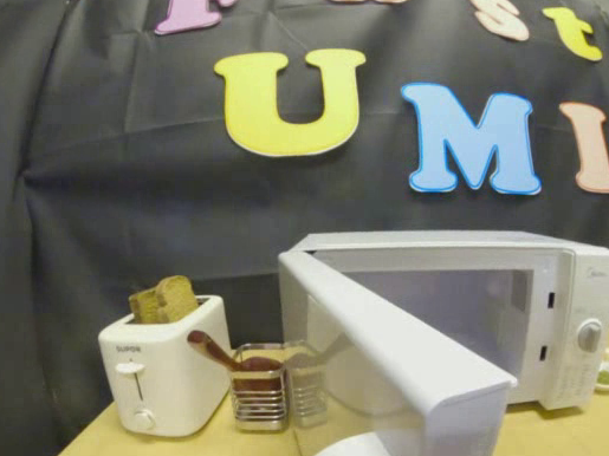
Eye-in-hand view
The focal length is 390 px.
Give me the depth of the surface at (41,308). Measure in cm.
I'd estimate 73.4 cm.
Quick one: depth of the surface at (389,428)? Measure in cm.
Maybe 10.4 cm.
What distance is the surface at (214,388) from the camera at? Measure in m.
It's roughly 0.508 m from the lens.
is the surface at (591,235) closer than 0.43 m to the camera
no
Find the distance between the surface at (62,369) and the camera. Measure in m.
About 0.747 m from the camera.
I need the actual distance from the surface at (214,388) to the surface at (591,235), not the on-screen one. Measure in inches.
Close to 41.3 in.
